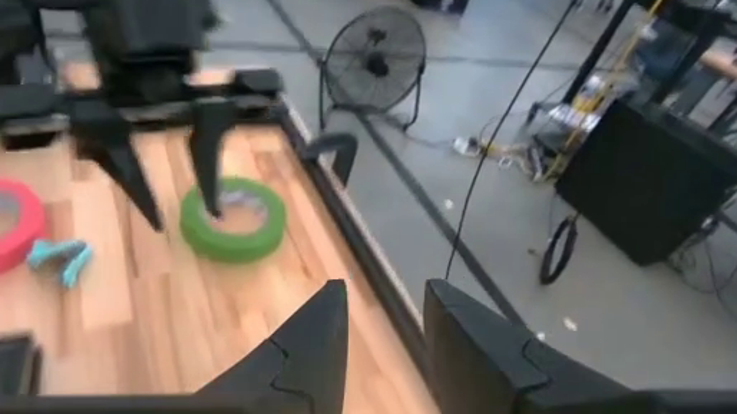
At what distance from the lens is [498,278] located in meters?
1.895

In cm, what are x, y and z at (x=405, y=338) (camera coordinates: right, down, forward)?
(3.9, 14.2, 49.9)

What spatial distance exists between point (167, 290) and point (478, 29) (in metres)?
4.355

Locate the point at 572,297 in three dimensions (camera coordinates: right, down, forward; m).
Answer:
(0.836, 0.372, 1.938)

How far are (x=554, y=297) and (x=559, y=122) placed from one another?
1.413 m

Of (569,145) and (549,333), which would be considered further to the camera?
(569,145)

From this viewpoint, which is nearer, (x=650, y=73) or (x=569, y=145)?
(x=569, y=145)

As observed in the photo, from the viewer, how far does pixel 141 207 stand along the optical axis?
29.0cm

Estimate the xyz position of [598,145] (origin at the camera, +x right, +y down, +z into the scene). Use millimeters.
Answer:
(1106, -296, 2301)

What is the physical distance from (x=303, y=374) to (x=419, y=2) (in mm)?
4686

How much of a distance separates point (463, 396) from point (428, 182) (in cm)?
220.4

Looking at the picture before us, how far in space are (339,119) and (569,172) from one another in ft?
4.014

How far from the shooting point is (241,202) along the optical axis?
579 millimetres

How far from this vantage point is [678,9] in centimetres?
224.4

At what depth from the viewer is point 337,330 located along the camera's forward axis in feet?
0.257

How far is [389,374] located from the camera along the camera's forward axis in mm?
466

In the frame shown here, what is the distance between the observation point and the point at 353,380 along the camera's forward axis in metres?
0.449

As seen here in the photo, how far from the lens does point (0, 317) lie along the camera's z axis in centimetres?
39.0

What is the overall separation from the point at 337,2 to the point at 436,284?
13.564ft

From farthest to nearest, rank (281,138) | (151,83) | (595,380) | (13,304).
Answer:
(281,138) → (13,304) → (151,83) → (595,380)

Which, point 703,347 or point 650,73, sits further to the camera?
point 650,73

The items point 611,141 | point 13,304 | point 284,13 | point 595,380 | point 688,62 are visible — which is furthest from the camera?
point 284,13

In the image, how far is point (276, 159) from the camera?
0.673 m
